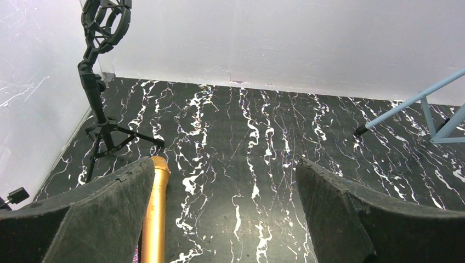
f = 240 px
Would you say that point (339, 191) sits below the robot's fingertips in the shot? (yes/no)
yes
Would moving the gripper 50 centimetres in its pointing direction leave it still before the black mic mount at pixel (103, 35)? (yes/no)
no
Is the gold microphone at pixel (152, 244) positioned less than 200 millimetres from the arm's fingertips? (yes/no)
no
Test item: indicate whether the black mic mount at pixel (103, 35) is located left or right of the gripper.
left
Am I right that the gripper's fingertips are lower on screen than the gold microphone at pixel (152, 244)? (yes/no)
no
